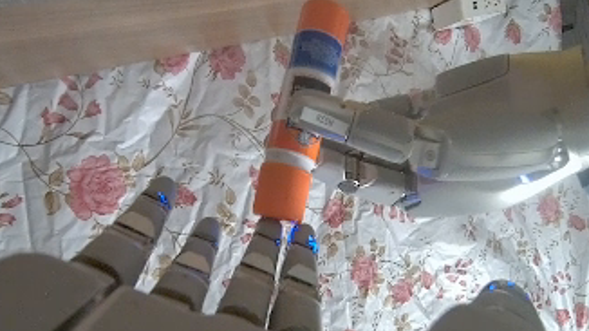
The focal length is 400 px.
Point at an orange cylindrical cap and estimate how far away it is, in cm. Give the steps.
Position in the image: (322, 13)
Endpoints: (303, 11), (350, 25)
Span in pixels = √((350 - 303)² + (25 - 11)²) = 49 px
Actual span ≈ 2.4 cm
Depth = focal length × actual span / span in pixels = 400 × 2.4 / 49 = 19.6 cm
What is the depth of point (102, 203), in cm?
57.1
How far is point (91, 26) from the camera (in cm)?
39.6
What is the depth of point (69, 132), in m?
0.549
